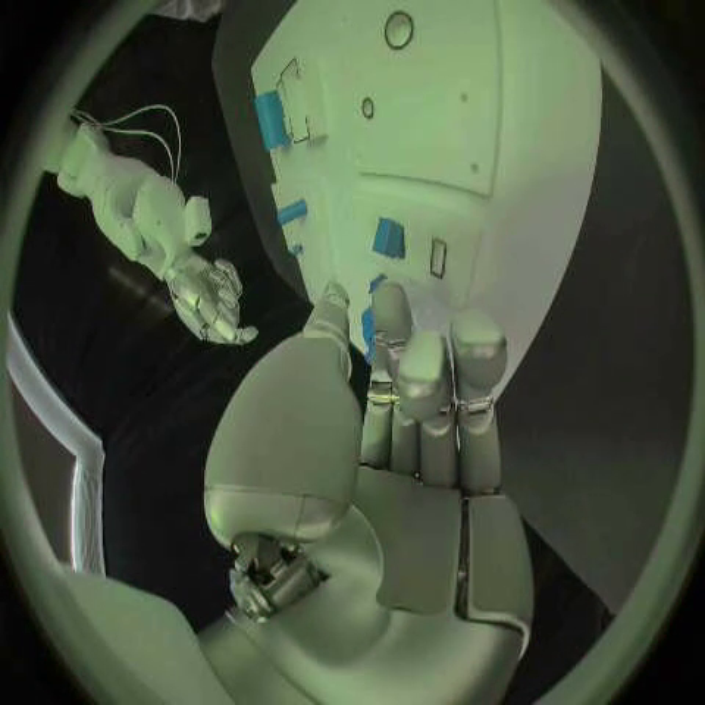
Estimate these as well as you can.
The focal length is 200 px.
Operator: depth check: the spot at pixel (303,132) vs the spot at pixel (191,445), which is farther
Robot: spot at pixel (191,445)
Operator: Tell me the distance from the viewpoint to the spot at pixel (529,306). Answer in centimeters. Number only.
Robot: 9.6
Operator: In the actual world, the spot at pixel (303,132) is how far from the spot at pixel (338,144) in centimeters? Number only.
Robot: 3.8
